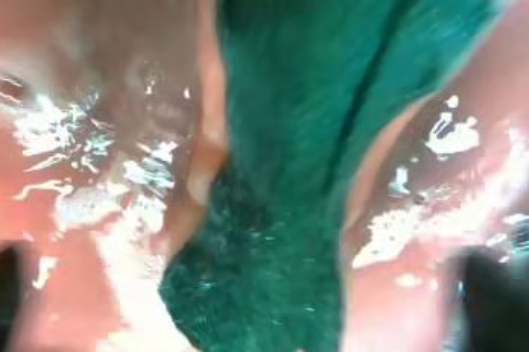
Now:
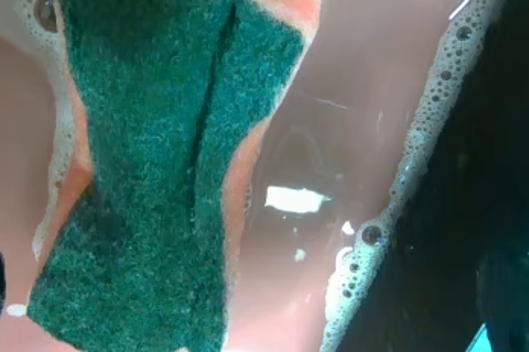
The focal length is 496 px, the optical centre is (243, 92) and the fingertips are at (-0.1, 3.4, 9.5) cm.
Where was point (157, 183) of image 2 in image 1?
[311, 164]
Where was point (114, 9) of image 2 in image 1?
out of view
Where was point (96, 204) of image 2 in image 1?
[231, 183]
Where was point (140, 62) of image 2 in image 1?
[311, 15]
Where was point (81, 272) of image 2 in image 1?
[213, 256]
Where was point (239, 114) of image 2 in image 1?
[406, 86]
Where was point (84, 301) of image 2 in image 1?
[209, 291]
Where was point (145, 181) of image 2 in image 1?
[298, 161]
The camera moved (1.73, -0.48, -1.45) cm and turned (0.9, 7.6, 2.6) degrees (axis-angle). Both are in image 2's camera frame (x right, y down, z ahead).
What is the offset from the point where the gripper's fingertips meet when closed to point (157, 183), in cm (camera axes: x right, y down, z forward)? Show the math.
In image 1: (311, 164)
Lens distortion: small
Without the rotation = (311, 164) rotated by (-0.9, -7.6, -2.6) degrees = (248, 170)
Shift in x = 248 - 157 = 91 px
Pixels from centre = 248 - 243 = 5 px
Depth = (focal length * move right - pixels from centre * move ahead) / shift = (496 * 1.73 - 5 * (-1.45)) / 91 = (858.08 - (-7.25)) / 91 = 865.33 / 91 = 9.5 cm
Right of the camera = (x - centre x) * depth / focal length = (157 - 243) * 9.5 / 496 = -1.6 cm
Down from the camera = (y - centre y) * depth / focal length = (183 - 92) * 9.5 / 496 = 1.7 cm
Offset = (right, down, depth) - fingertips = (-1.6, 1.7, 9.5) - (-0.1, 3.4, 9.5) = (-1.5, -1.7, 0.0) cm
If I closed now, would that point be between the fingertips? maybe
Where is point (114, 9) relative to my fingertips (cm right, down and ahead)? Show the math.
In image 1: out of view, so can't triangulate
Depth ~ 8.3 cm
Right of the camera = (x - centre x) * depth / focal length = (114 - 243) * 8.3 / 496 = -2.2 cm
Down from the camera = (y - centre y) * depth / focal length = (9 - 92) * 8.3 / 496 = -1.4 cm
Offset = (right, down, depth) - fingertips = (-2.2, -1.4, 8.3) - (-0.1, 3.4, 9.5) = (-2.1, -4.8, -1.2) cm
If I closed now, would that point be between the fingertips? no
